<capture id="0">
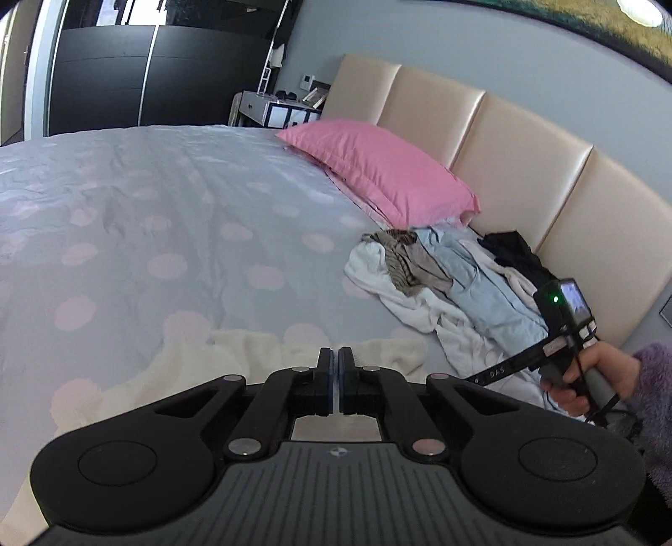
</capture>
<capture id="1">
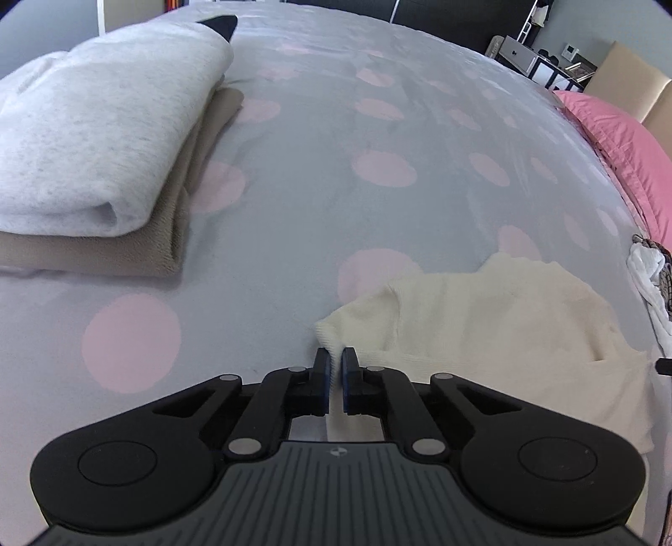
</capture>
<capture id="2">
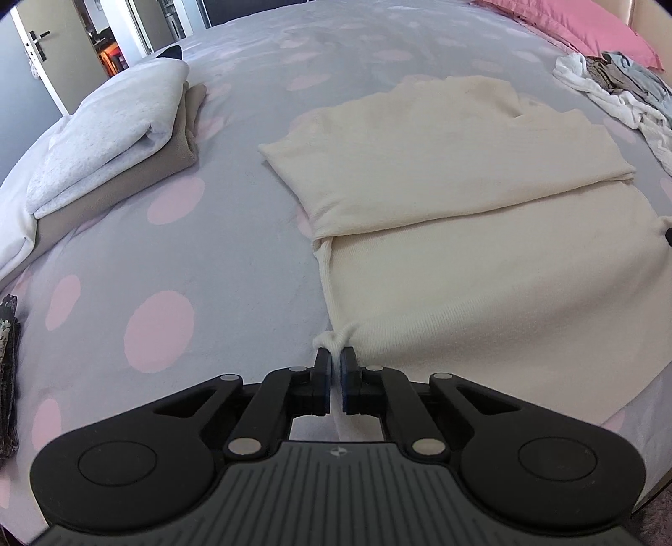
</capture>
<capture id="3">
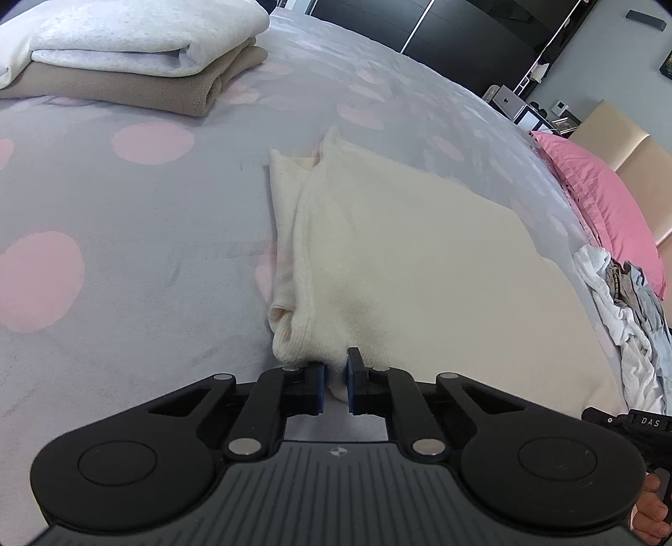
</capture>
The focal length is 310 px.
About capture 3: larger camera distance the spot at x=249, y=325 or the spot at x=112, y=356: spot at x=249, y=325
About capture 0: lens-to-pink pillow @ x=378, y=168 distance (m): 0.747
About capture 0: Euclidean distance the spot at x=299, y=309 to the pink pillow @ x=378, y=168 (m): 0.476
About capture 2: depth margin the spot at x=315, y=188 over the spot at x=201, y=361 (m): 0.044
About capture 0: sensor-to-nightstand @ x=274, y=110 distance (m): 1.383
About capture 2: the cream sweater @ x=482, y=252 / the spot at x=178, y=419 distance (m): 0.224
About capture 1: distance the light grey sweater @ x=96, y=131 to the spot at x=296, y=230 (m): 0.170
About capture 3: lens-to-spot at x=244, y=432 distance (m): 0.065
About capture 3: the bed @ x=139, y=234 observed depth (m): 0.166
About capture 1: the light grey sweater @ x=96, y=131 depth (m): 0.135
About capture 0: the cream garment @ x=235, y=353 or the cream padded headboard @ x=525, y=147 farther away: cream padded headboard
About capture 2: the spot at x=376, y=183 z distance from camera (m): 0.254
